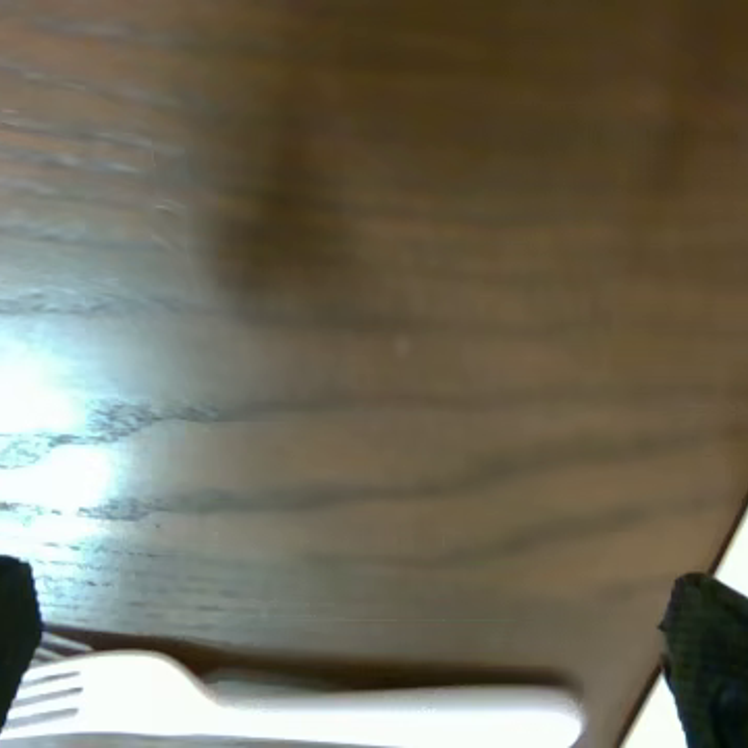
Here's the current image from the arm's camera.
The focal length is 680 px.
To get farther from the white plastic utensil at <113, 692>, which way should the gripper slide sideways in the camera's view, left or right?
right
If an object at the centre and the white plastic utensil at <113, 692> were listed from right to left, would the white plastic utensil at <113, 692> be listed after or before the centre object?
after
